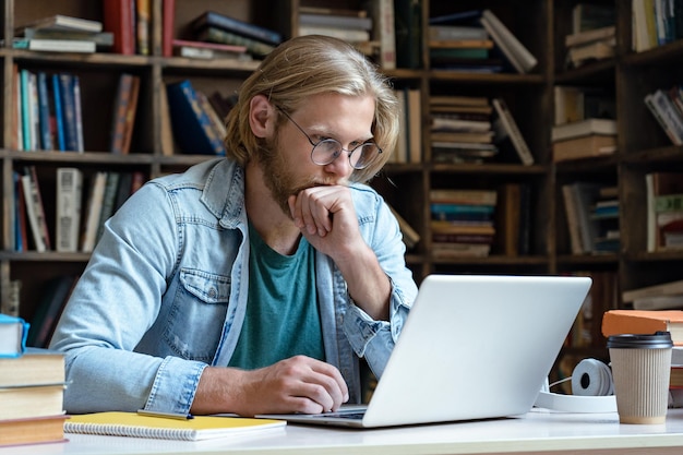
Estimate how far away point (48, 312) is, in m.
3.484
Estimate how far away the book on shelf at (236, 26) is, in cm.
363.5
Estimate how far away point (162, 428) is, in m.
1.221
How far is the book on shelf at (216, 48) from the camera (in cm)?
359.4
